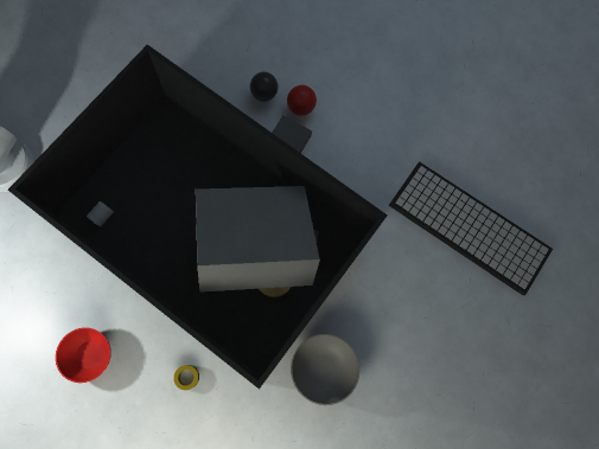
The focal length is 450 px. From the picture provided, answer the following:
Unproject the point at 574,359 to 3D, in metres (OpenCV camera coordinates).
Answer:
(0.595, 0.295, 0.993)

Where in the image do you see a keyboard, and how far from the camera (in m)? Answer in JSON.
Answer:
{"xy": [471, 228], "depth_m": 1.043}

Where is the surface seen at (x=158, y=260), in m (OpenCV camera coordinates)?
(-0.314, 0.079, 0.986)

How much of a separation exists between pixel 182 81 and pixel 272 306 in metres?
0.512

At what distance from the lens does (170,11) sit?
116.7 centimetres

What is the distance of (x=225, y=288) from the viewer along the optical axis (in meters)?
0.868

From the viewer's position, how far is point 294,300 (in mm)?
983

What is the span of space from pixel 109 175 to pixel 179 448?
2.025 ft

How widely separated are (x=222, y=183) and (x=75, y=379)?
0.519 meters

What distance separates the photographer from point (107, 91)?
90.6 centimetres

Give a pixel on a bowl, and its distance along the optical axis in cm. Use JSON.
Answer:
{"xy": [83, 354], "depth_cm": 91.8}

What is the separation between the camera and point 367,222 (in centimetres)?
94.0

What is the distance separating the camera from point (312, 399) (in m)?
0.896

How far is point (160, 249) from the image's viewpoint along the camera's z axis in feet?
3.258

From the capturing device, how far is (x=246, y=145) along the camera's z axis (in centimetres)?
102.3
